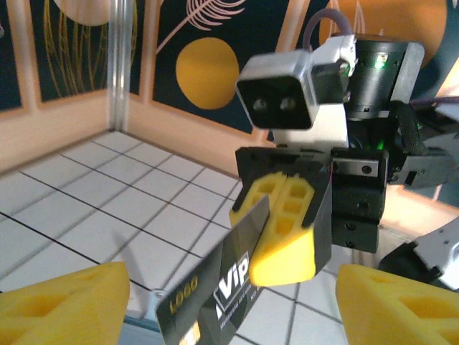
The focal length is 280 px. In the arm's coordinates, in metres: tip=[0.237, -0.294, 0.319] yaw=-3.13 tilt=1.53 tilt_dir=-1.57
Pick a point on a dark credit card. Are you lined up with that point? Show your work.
Dark credit card: pixel (206, 308)
Spot straight below the gripper: (211, 343)
Error right in the picture ≈ -0.004 m
Error up in the picture ≈ 0.008 m
Picture right, in the arm's axes = (cos(yaw), sin(yaw)) = (cos(-3.13), sin(-3.13)) = (-1.000, -0.012)
Picture up, in the arm's axes = (-sin(yaw), cos(yaw)) = (0.012, -1.000)
Move = error right · picture right + error up · picture up = -0.004 · (-1.000, -0.012) + 0.008 · (0.012, -1.000) = (0.004, -0.008) m
New position = tip + move = (0.237, -0.294) + (0.004, -0.008) = (0.241, -0.302) m
Distance to move = √(0.004² + (-0.008)²) = 0.009 m
Lined up (within 0.02 m)? 0.009 < 0.02, so yes
